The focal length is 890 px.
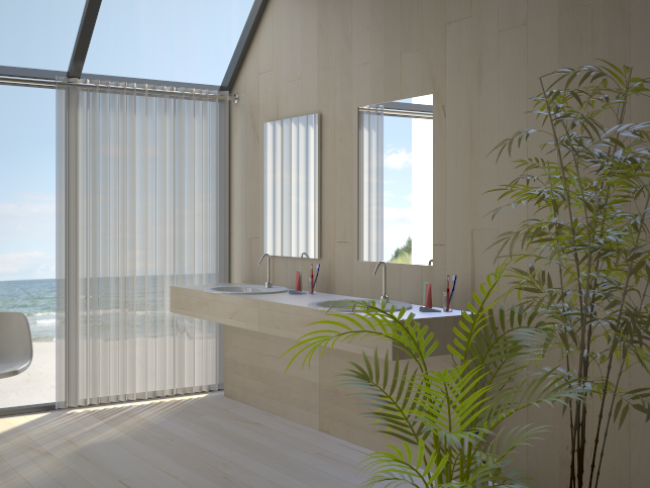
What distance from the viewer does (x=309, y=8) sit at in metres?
5.43

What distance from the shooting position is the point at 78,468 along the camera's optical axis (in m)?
4.41

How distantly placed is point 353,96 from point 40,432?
2.61 metres

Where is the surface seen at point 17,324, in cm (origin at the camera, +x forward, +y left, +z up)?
(524, 179, -47)

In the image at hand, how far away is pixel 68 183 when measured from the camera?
5.66 metres

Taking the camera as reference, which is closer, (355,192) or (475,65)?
(475,65)

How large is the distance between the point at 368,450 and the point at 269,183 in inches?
75.9

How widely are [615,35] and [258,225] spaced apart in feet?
9.94

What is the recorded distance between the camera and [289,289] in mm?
5613

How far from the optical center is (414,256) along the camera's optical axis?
4622mm

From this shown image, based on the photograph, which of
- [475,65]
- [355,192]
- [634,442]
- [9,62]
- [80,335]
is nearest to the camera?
[634,442]

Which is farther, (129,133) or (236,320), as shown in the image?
(129,133)

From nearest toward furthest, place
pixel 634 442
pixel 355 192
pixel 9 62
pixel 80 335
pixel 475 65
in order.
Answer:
pixel 634 442 < pixel 475 65 < pixel 355 192 < pixel 80 335 < pixel 9 62

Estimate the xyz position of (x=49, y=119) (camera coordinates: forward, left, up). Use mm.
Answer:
(15396, 4736, 2142)

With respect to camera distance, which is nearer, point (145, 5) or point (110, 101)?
point (110, 101)

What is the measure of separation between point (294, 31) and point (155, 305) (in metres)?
2.00

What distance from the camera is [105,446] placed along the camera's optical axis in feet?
15.9

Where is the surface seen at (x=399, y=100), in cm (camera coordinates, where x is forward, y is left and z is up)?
(470, -39, 76)

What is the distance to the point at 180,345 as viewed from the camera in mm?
6075

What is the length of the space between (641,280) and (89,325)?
3.60 m

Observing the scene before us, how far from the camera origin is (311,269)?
5.45 metres

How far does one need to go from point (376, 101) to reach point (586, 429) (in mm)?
2096

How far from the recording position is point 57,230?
5.61 meters
